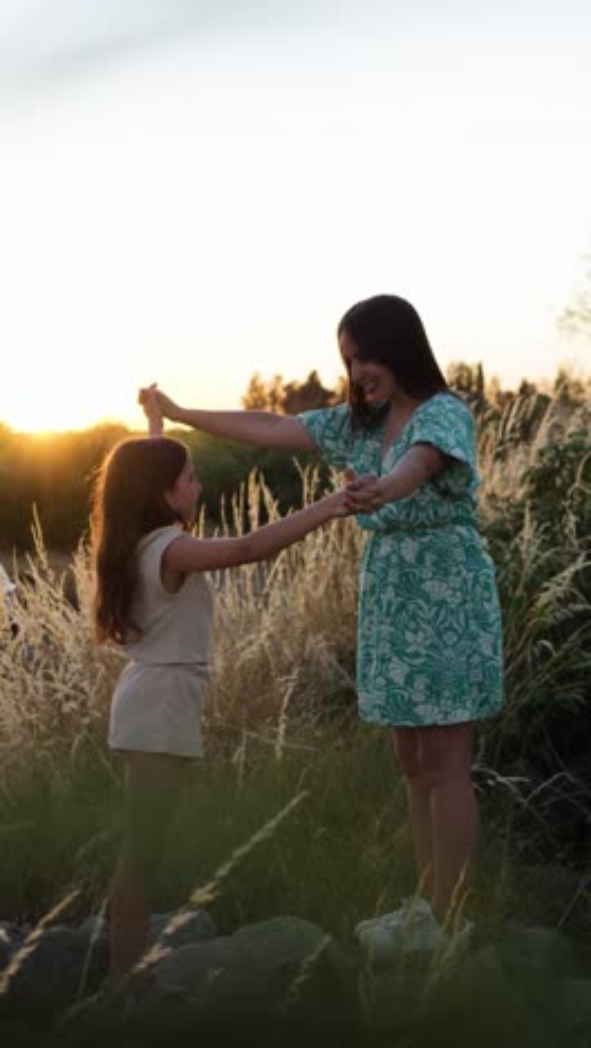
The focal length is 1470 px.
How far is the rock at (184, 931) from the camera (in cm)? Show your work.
Endpoints: (150, 935), (213, 920)
Actual size ≈ 15.1 cm
Apparent size = √((213 − 150)² + (935 − 920)²) = 65 px
Depth = focal length × actual size ÷ apparent size = 1470 × 15.1 ÷ 65 = 341.5 cm
